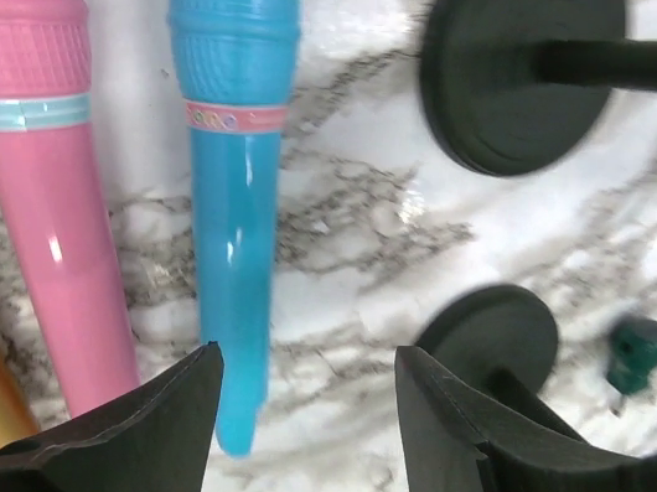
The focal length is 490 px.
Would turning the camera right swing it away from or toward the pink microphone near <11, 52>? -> away from
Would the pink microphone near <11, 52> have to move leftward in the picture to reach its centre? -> no
